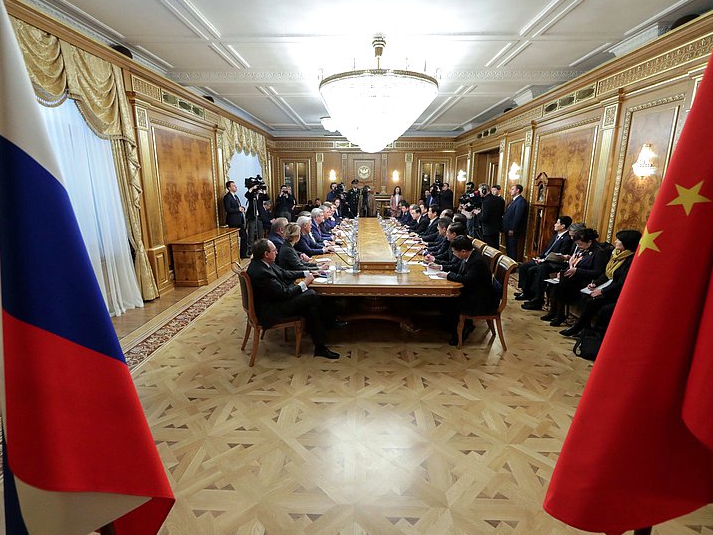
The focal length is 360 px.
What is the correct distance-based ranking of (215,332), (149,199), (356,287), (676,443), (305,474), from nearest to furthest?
(676,443)
(305,474)
(356,287)
(215,332)
(149,199)

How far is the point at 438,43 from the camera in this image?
4462 millimetres

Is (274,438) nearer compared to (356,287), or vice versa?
(274,438)

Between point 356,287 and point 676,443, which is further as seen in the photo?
point 356,287

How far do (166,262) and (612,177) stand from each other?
263 inches

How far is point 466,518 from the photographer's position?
6.39 ft

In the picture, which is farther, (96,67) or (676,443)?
(96,67)

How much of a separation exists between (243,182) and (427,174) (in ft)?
22.2

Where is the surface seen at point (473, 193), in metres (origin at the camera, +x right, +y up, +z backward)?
(3.14, 1.98, -9.63)

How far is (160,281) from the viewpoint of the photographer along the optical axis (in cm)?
559

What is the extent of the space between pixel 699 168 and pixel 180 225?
6.66 metres

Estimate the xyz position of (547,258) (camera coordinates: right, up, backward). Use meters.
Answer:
(2.68, 0.13, -5.03)

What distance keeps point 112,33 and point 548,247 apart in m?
6.65

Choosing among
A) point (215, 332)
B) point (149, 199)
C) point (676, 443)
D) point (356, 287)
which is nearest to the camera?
point (676, 443)

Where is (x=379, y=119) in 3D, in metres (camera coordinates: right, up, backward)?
(0.26, 1.66, -4.06)

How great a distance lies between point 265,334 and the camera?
4382mm

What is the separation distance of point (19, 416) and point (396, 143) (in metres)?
13.5

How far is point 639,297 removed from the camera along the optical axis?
0.86m

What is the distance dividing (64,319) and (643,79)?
19.4 feet

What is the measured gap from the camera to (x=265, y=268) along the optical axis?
3.56 m

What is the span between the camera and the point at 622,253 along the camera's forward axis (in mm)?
3826

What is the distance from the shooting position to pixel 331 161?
13.6 metres

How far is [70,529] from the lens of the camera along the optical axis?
946 millimetres
